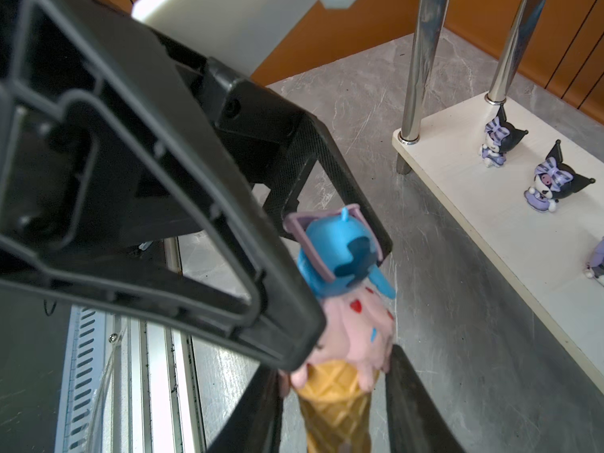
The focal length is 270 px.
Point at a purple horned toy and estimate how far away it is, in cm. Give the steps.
Location: (502, 135)
Endpoints: (485, 128), (511, 149)
Size in the image = sqrt((511 - 485)**2 + (149 - 128)**2) = 33 px
True size ~ 3.8 cm
Depth = focal length * true size / size in the image = 270 * 3.8 / 33 = 31.1 cm
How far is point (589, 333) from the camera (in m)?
0.238
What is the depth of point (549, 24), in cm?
50.7
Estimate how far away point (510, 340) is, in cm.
29.8
